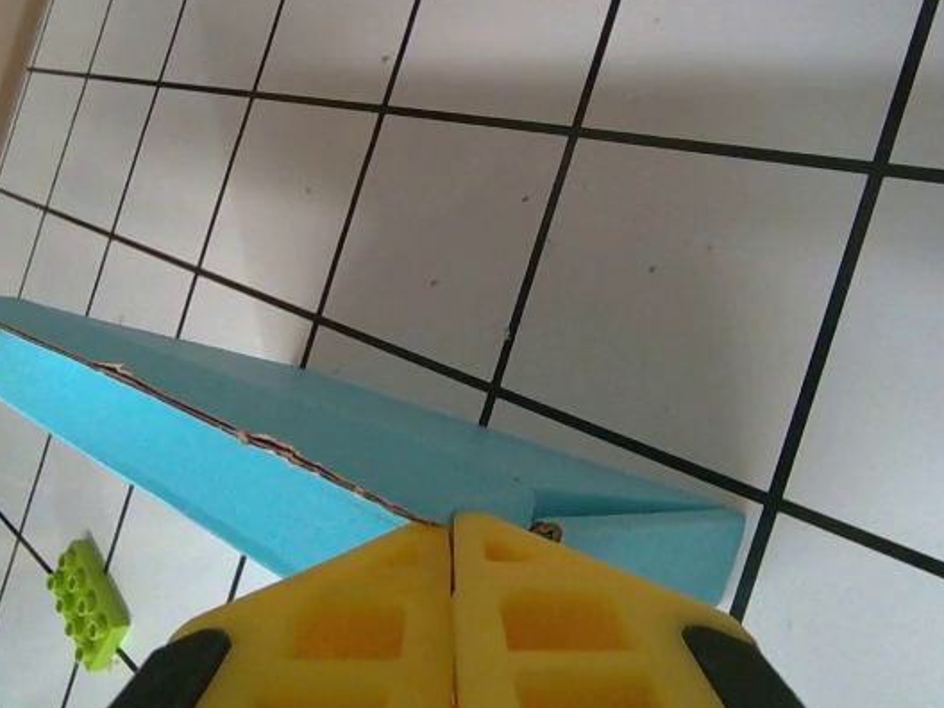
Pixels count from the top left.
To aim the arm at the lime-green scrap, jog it 0.19 meters to the left and 0.24 meters down.
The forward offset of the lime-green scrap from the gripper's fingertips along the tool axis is 0.19 meters.
